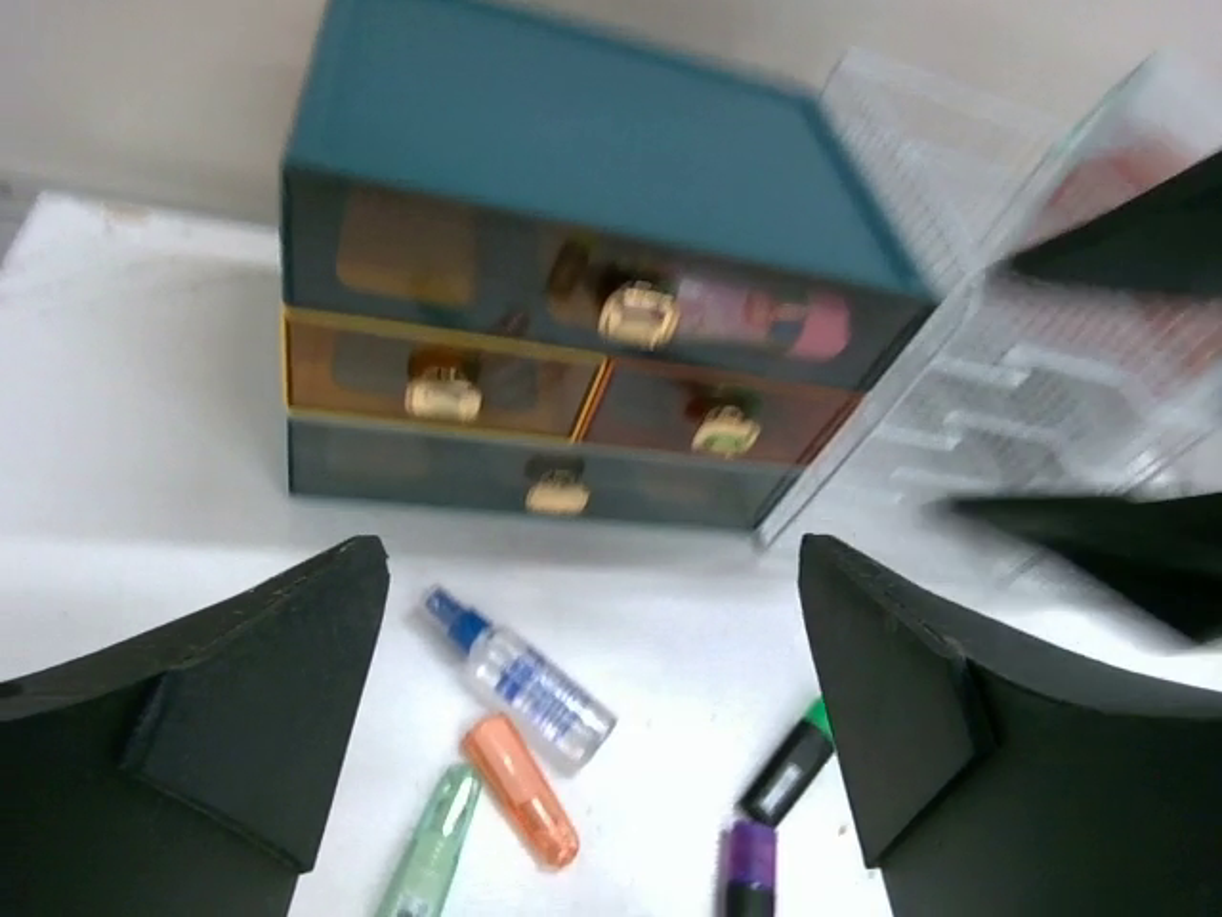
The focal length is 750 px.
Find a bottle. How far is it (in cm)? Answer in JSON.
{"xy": [510, 673], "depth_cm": 42.1}
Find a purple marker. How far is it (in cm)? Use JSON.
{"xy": [753, 841], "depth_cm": 40.6}
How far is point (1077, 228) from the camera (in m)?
0.234
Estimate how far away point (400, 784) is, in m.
0.382
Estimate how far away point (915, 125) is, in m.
0.616
